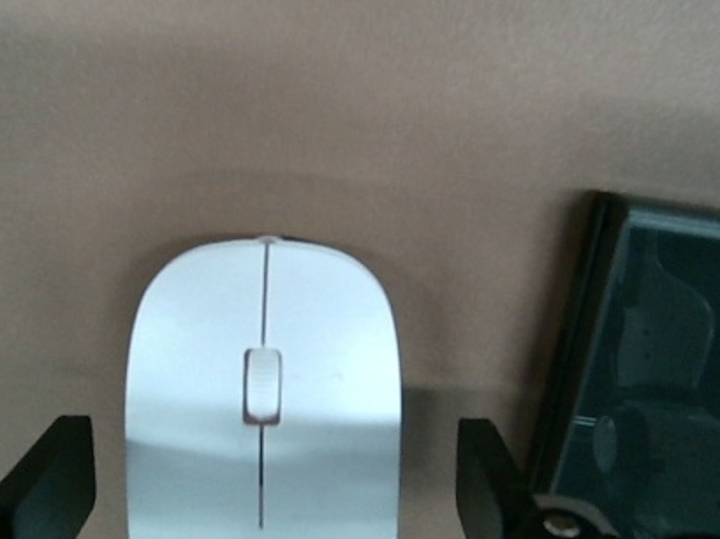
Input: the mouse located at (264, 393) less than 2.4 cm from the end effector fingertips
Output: no
